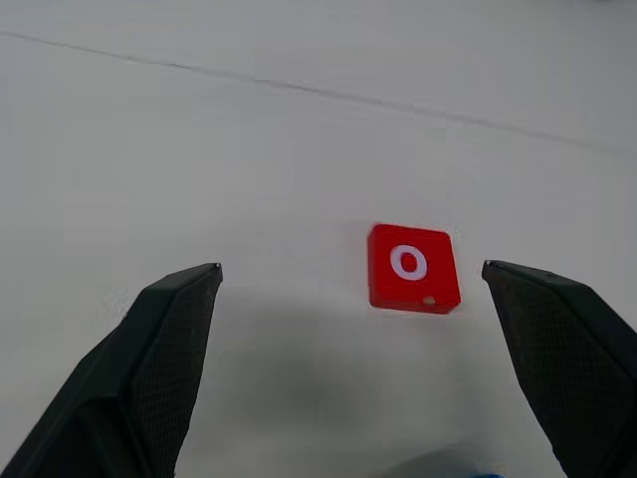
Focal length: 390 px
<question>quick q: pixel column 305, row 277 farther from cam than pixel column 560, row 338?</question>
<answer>Yes</answer>
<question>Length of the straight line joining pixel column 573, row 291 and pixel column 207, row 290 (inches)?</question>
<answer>~3.0 inches</answer>
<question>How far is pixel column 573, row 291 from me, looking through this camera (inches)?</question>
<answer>~2.9 inches</answer>
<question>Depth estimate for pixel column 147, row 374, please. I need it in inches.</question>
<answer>~2.4 inches</answer>
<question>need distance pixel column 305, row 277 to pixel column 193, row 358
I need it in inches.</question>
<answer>~2.6 inches</answer>
